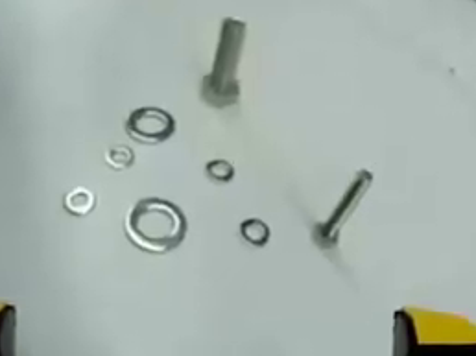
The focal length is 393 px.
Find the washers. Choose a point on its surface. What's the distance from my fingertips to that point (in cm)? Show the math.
Where the fingertips would meet: at (198, 323), depth ~ 12.5 cm
Washers: at (157, 224), depth ~ 22.5 cm
Ahead = object depth - fingertip depth = 22.5 - 12.5 = 10.0 cm
Right of the fingertips ~ -2.1 cm
Down from the fingertips ~ -1.5 cm
Total distance = sqrt(ahead**2 + right**2 + down**2) = sqrt(10.0**2 + (-2.1)**2 + (-1.5)**2) = 10.3 cm
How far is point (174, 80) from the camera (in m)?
0.33
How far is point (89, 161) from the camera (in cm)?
25.2
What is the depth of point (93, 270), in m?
0.20
